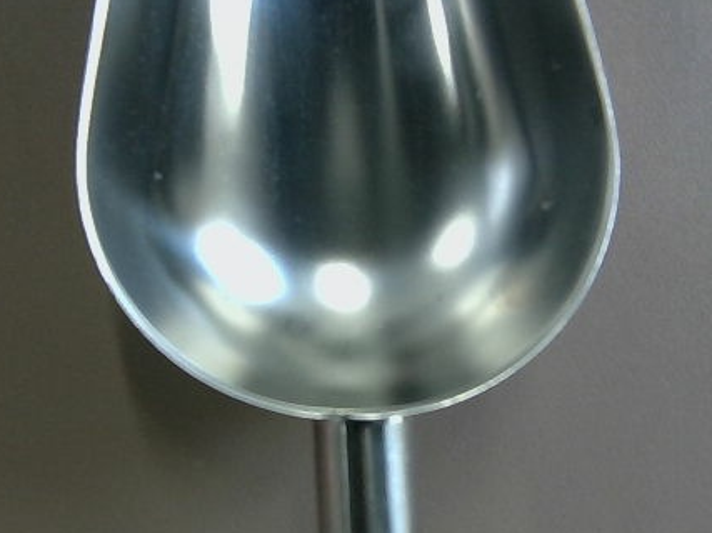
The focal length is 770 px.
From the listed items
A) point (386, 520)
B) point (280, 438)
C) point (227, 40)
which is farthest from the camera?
point (280, 438)

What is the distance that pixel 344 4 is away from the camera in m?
0.17

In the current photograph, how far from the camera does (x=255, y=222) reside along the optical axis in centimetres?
15.6

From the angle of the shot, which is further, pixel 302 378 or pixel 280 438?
pixel 280 438

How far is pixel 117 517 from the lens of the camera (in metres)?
0.18

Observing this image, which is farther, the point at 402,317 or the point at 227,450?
the point at 227,450

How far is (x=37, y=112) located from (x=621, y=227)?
13.8 cm

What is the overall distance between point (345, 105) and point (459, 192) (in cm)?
3.0

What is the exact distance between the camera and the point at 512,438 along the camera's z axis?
185mm

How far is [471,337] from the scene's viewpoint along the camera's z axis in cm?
14.6

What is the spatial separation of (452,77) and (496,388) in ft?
0.24

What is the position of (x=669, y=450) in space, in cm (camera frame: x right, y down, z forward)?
(7.5, 4.4, 18.8)

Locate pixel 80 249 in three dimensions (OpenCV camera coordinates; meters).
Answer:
(-0.063, -0.004, 0.176)

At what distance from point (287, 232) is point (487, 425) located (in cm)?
6.9

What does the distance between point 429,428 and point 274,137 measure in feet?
0.25

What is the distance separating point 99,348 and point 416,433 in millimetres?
77

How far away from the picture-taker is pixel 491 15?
165mm

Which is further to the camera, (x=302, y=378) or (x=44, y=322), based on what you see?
(x=44, y=322)

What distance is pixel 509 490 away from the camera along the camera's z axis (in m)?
0.18

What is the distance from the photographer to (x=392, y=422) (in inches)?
5.56

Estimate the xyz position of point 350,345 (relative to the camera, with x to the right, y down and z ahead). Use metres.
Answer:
(-0.001, 0.015, 0.148)

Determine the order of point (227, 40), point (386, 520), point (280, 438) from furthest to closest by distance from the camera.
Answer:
1. point (280, 438)
2. point (227, 40)
3. point (386, 520)

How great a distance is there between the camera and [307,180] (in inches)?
6.29
